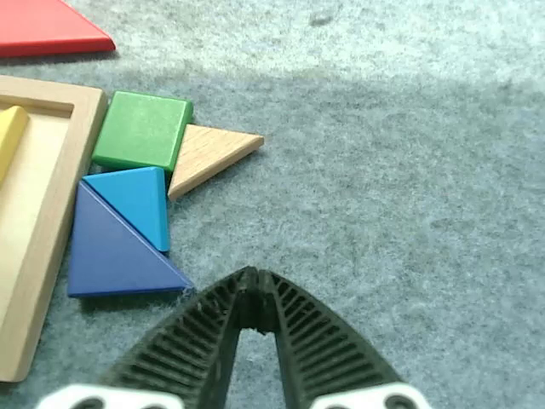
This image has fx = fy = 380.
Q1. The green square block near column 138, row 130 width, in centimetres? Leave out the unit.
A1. 3.5

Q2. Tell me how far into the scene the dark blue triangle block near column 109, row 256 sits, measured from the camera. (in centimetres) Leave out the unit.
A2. 14.8

